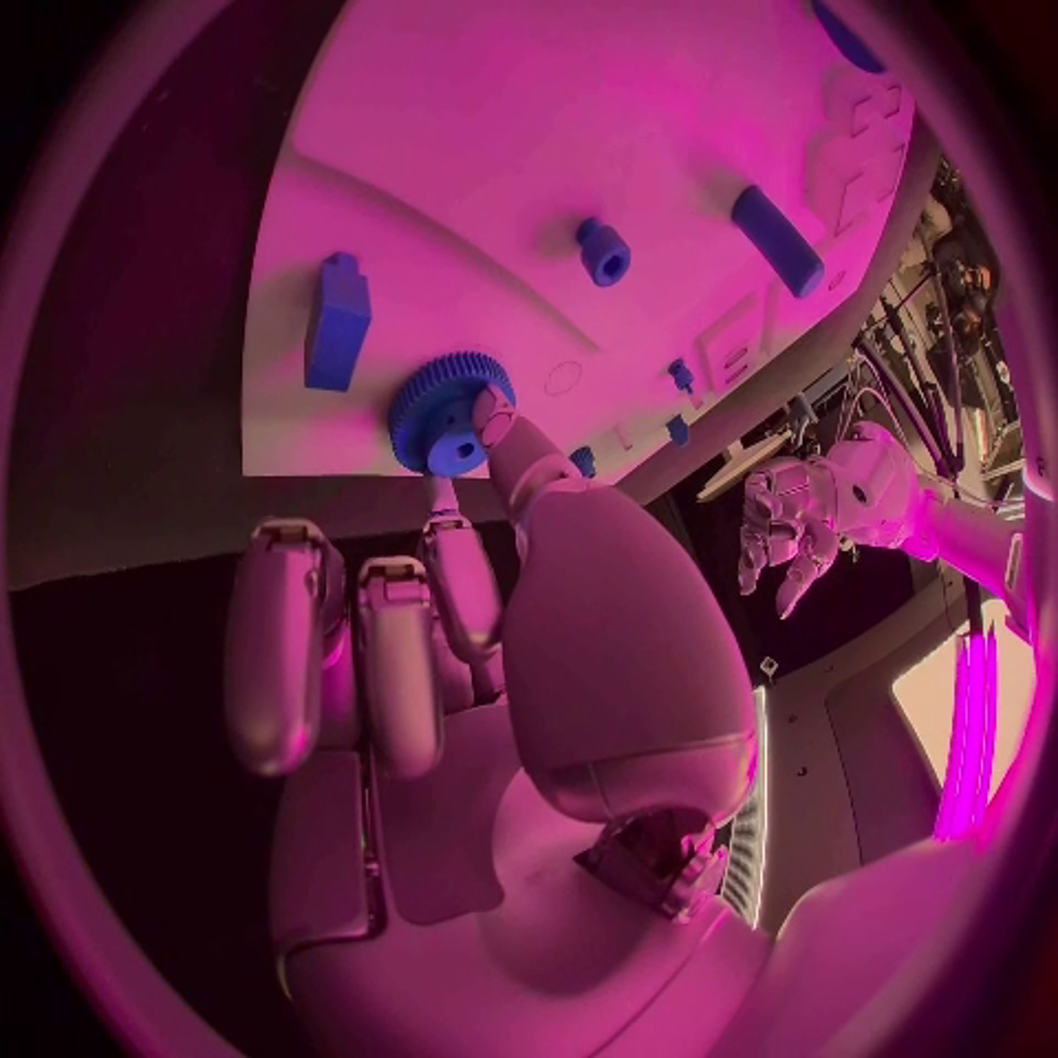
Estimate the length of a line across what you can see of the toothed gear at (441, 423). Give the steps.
Actual size: about 5.0 cm
Opposite edges: (416, 471), (478, 354)
Size in the image = sqrt((478 - 416)^2 + (471 - 354)^2) = 132 px
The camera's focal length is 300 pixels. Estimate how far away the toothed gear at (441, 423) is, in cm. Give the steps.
Distance from the camera = focal length * actual size / size in the image = 300 * 5.0 / 132 = 11.4 cm
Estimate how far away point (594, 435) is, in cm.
22.8
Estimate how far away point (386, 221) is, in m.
0.057
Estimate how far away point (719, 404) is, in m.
0.302
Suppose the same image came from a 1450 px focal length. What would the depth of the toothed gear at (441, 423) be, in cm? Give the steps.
Distance from the camera = focal length * actual size / size in the image = 1450 * 5.0 / 132 = 54.9 cm
